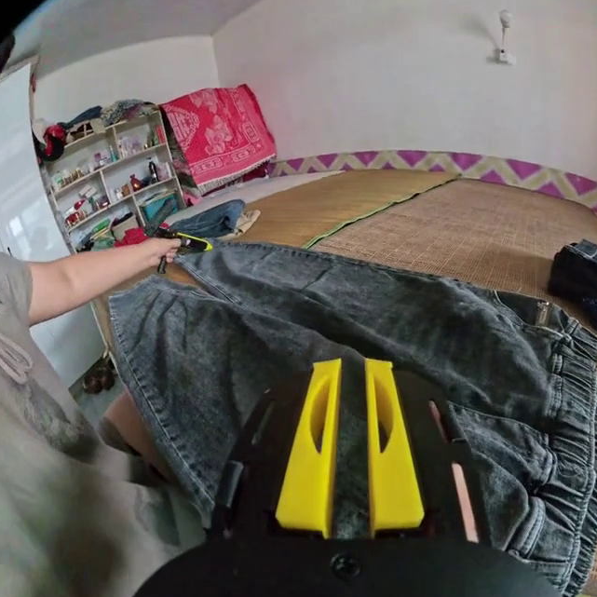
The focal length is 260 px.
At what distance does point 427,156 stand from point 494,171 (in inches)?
26.54

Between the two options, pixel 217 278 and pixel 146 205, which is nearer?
pixel 217 278

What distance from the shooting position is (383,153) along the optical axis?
8.654ft

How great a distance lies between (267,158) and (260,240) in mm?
2930

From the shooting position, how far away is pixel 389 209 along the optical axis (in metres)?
1.293

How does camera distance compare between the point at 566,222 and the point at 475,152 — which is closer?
the point at 566,222

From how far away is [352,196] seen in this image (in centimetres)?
163.7

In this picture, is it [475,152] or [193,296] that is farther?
[475,152]

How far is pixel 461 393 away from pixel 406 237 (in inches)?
28.85

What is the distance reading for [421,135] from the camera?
2.267 metres

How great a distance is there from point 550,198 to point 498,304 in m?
2.156

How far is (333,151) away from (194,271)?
2.756 metres

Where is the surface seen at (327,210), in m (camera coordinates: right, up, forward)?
(0.143, 0.488, 1.428)

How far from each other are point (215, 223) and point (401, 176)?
172.0 cm

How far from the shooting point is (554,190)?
5.185 ft

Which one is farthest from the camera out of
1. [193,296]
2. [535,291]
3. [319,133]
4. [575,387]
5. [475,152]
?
[319,133]

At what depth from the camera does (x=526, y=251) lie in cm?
73.5

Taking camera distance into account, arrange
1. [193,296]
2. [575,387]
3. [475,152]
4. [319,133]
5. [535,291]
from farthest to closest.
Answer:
[319,133] > [475,152] > [193,296] > [535,291] > [575,387]

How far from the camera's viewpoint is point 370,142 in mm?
2669

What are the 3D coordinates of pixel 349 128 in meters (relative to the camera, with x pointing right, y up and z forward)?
(0.485, 1.994, 2.741)

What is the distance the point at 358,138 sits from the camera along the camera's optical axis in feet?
8.994

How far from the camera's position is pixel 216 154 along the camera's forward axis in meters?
3.162

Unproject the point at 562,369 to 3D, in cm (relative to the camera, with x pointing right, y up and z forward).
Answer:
(43.4, -9.1, 28.0)
